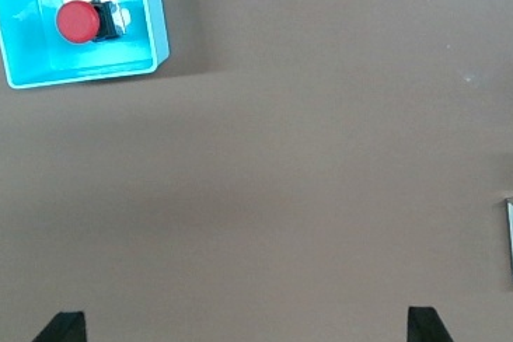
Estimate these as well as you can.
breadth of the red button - 3.7 cm
